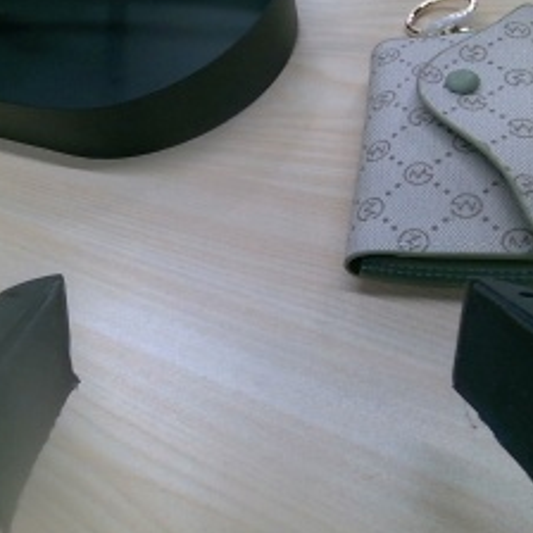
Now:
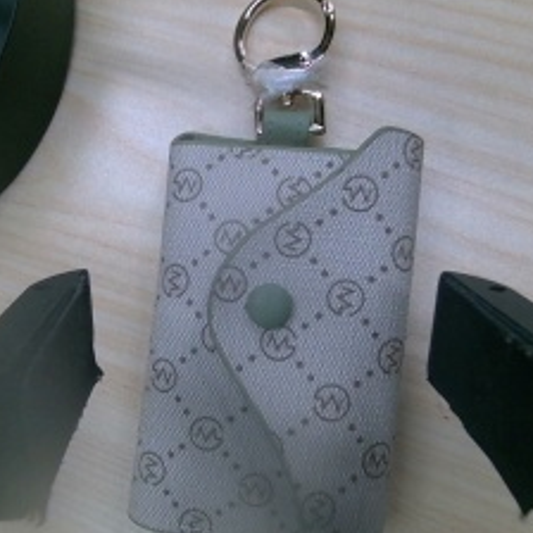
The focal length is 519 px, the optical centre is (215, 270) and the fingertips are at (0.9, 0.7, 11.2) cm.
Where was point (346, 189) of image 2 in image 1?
[506, 28]
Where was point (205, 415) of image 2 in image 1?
[416, 161]
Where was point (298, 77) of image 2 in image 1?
[457, 17]
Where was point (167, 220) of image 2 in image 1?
[375, 78]
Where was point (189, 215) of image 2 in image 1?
[392, 67]
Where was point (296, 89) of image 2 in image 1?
[455, 26]
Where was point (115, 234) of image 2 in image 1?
[325, 123]
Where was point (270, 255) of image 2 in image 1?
[457, 61]
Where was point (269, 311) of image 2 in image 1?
[463, 81]
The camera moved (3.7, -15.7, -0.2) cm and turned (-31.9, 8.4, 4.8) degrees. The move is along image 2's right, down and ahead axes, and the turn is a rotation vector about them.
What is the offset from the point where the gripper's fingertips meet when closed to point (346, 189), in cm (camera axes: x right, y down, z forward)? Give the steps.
Match in image 1: (506, 28)
Lens distortion: small
Corrected for the turn = (506, 28) rotated by (31.9, -8.4, -4.8) degrees = (510, -506)
Shift in y = -506 − 189 = -695 px
Pixels from centre = -506 − 270 = -776 px
Depth = (focal length × move down − pixels from centre × move ahead) / shift = (519 × (-15.7) − (-776) × (-0.2)) / (-695) = (-8148.3 − 155.2) / (-695) = -8303.5 / (-695) = 11.9 cm
Right of the camera = (x − centre x) × depth / focal length = (346 − 215) × 11.9 / 519 = 3.0 cm
Down from the camera = (y − centre y) × depth / focal length = (189 − 270) × 11.9 / 519 = -1.9 cm
Offset = (right, down, depth) − fingertips = (3.0, -1.9, 11.9) − (0.9, 0.7, 11.2) = (2.1, -2.6, 0.7) cm
Is that point where the fingertips would close? no
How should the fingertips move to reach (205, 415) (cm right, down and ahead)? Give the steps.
Match in image 1: (416, 161)
Lens distortion: small
Corrected for the turn = (416, 161) rotated by (31.9, -8.4, -4.8) degrees = (358, -230)
Shift in y = -230 − 415 = -645 px
Pixels from centre = -230 − 270 = -500 px
Depth = (focal length × move down − pixels from centre × move ahead) / shift = (519 × (-15.7) − (-500) × (-0.2)) / (-645) = (-8148.3 − 100) / (-645) = -8248.3 / (-645) = 12.8 cm
Right of the camera = (x − centre x) × depth / focal length = (205 − 215) × 12.8 / 519 = -0.2 cm
Down from the camera = (y − centre y) × depth / focal length = (415 − 270) × 12.8 / 519 = 3.6 cm
Offset = (right, down, depth) − fingertips = (-0.2, 3.6, 12.8) − (0.9, 0.7, 11.2) = (-1.1, 2.9, 1.6) cm
Is that point where the fingertips would close? no
